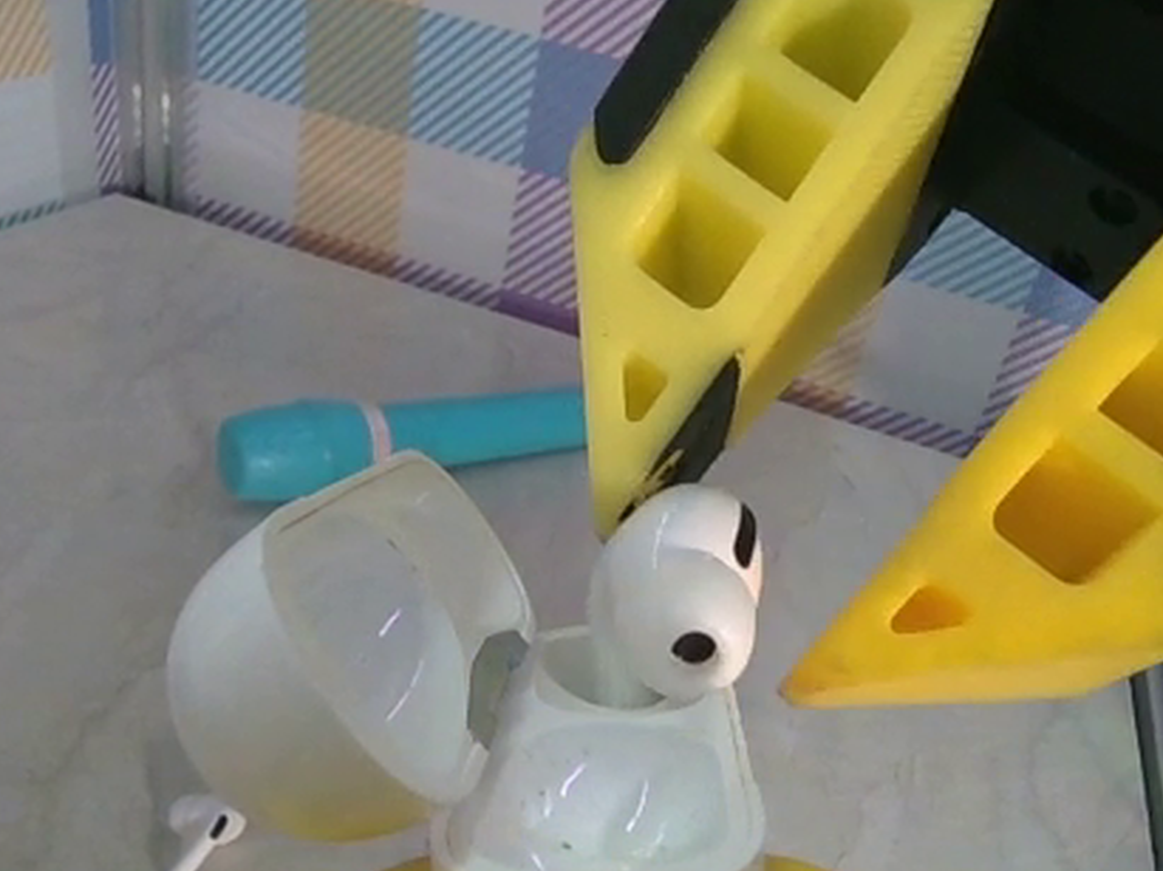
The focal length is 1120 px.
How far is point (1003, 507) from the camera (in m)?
0.100
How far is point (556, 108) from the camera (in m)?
0.753
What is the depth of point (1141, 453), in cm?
9.2
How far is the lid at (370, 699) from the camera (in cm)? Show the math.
Real size ≈ 2.0 cm
Opposite edges: (277, 512), (426, 811)
Apparent size = √((426 − 277)² + (811 − 512)²) = 334 px
Distance from the camera = focal length × real size ÷ apparent size = 1120 × 2.0 ÷ 334 = 6.7 cm
